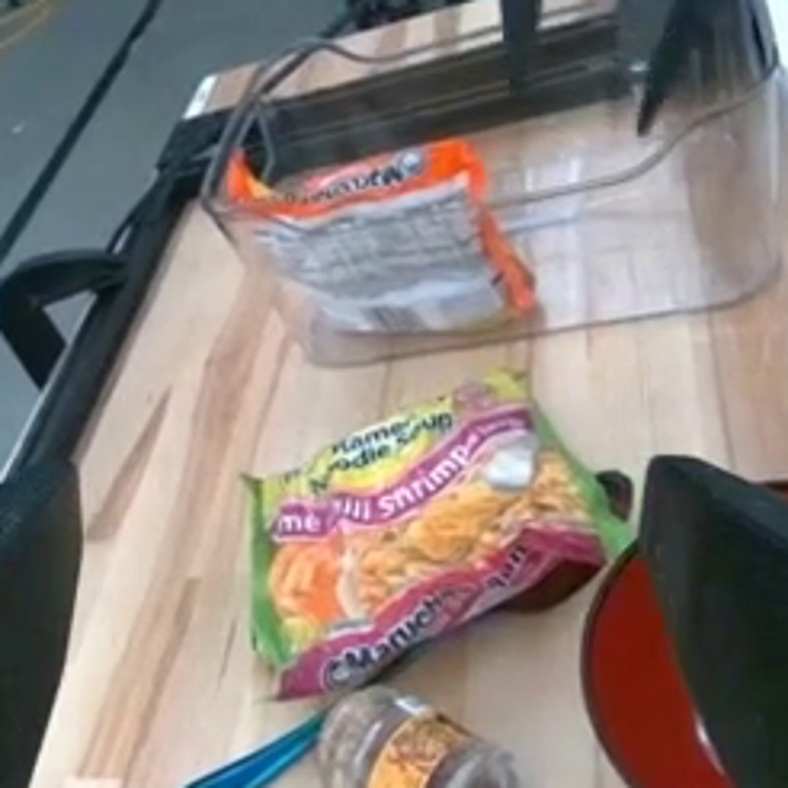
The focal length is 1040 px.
Q: Which object lies further away from the lens, the bowl located at <639, 699> or the noodle packet located at <446, 507>?
A. the bowl
B. the noodle packet
A: B.
Q: What's the distance between the noodle packet located at <446, 507> and the bowl located at <639, 699>?
A. 4.2 inches
B. 2.3 inches
C. 13.2 inches
D. 7.4 inches
A: A.
Q: Work out how long the noodle packet located at <446, 507> is.
A. 5.2 inches
B. 3.2 inches
A: A.
